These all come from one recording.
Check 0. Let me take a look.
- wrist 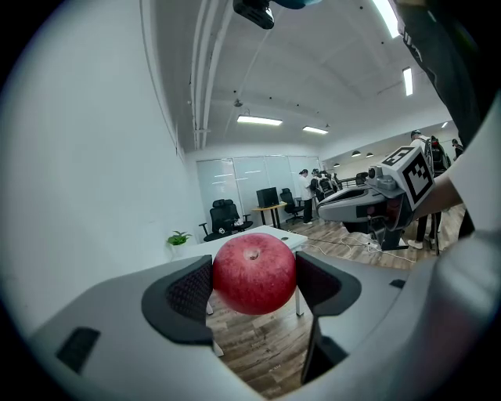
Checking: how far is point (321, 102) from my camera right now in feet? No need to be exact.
10
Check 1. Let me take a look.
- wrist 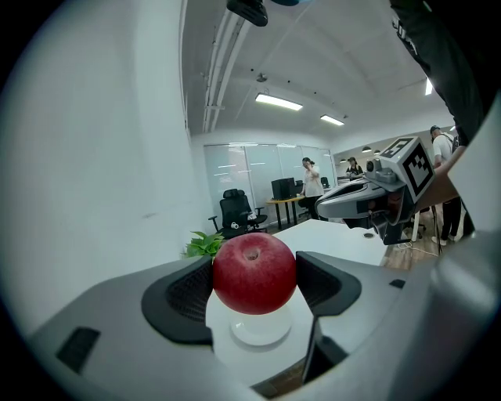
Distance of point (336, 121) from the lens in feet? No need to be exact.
9
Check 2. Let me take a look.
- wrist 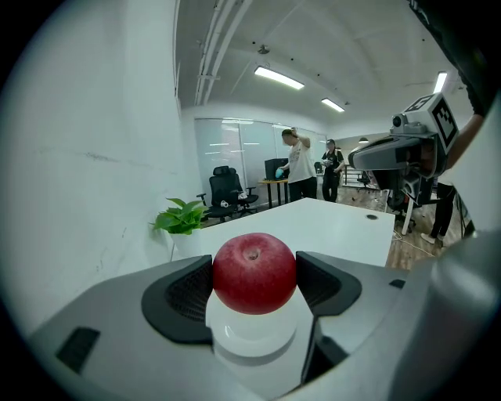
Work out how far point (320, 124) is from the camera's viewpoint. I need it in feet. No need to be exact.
13
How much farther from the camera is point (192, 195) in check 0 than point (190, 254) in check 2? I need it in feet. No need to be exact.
8
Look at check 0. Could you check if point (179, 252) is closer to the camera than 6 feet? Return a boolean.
True
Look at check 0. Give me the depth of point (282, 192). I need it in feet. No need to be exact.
13
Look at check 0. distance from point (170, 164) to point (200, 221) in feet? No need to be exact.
7
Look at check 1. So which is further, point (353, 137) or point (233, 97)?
point (353, 137)
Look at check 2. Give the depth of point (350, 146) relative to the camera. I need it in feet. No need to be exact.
14
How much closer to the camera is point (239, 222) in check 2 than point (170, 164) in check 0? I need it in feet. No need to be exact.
2
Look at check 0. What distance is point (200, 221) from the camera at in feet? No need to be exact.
10
